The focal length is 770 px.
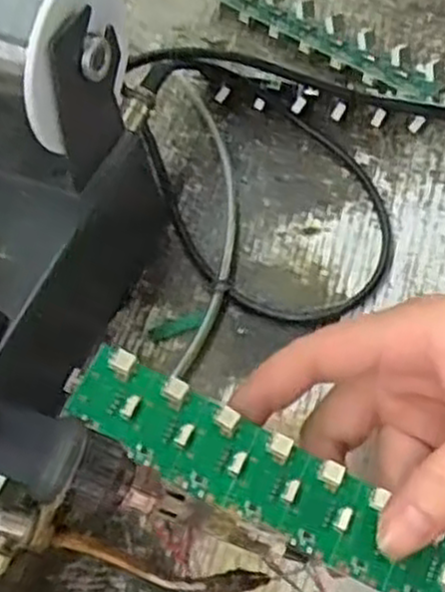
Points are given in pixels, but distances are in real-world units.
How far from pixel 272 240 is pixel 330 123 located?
0.070 m

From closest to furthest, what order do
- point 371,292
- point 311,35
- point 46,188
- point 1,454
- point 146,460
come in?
1. point 1,454
2. point 146,460
3. point 46,188
4. point 371,292
5. point 311,35

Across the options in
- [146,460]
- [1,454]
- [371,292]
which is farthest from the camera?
[371,292]

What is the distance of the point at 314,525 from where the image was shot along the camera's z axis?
9.92 inches

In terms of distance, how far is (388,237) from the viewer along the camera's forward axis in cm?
35.9

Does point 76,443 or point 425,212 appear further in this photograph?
point 425,212

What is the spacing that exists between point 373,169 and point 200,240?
0.304 feet

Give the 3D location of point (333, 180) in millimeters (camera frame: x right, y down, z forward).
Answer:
(55, -57, 377)

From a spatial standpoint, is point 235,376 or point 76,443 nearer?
point 76,443

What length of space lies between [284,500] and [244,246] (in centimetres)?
14.7

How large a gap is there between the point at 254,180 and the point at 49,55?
0.144 metres

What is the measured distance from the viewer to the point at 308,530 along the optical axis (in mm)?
251

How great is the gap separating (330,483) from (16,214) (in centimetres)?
15.8

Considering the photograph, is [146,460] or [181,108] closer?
[146,460]

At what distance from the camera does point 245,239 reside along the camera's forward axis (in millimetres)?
370

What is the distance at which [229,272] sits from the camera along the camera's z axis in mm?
354

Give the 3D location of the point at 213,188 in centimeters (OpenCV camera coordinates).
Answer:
(-0.5, -5.3, 38.4)

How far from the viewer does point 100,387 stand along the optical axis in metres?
0.257

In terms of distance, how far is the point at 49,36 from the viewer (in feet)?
0.852

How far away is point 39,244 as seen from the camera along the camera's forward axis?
30.0 centimetres

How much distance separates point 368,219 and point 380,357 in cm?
11.8

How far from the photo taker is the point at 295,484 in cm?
25.5

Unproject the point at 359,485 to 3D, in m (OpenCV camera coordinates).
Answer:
(0.047, 0.065, 0.260)
